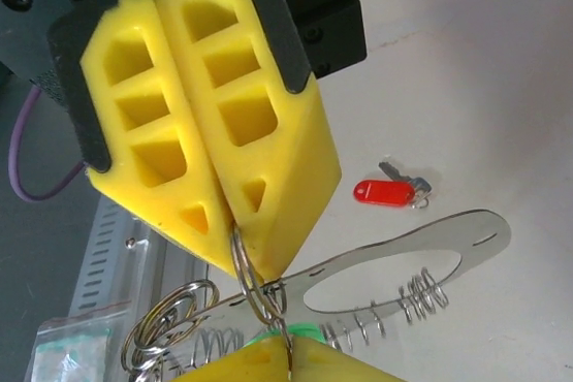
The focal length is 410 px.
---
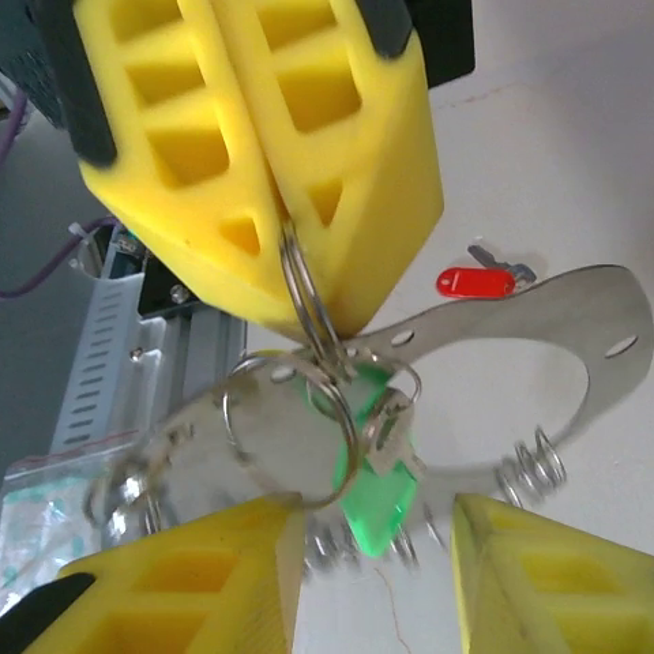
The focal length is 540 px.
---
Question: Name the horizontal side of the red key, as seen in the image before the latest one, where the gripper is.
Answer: left

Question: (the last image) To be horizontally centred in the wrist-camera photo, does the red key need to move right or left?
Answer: left

